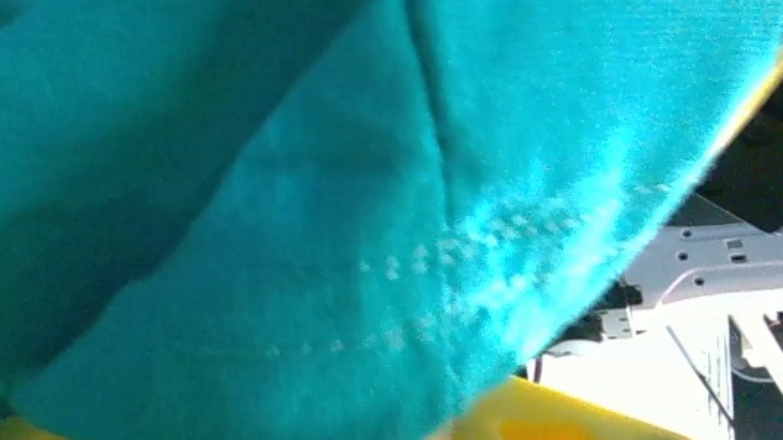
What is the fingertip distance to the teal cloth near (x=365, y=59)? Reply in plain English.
Around 0.060m to the teal cloth near (x=365, y=59).
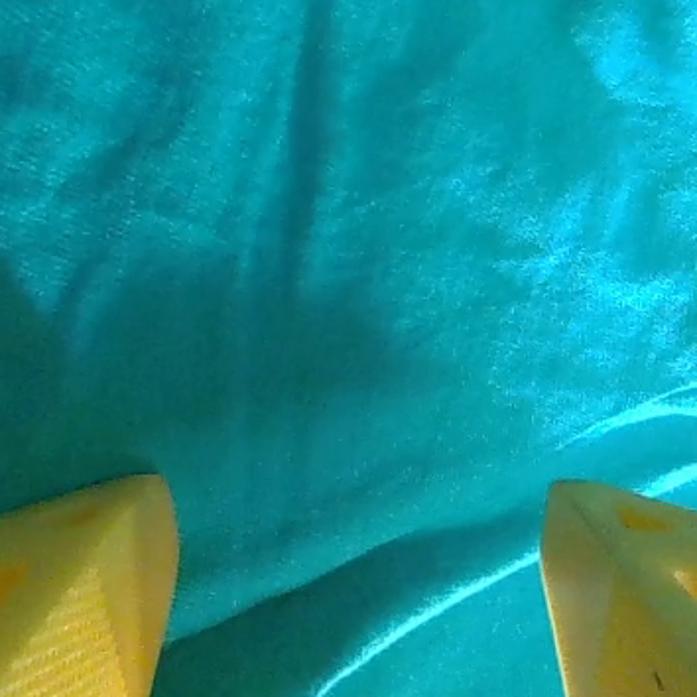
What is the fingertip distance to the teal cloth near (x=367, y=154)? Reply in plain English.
Around 0.046m to the teal cloth near (x=367, y=154).
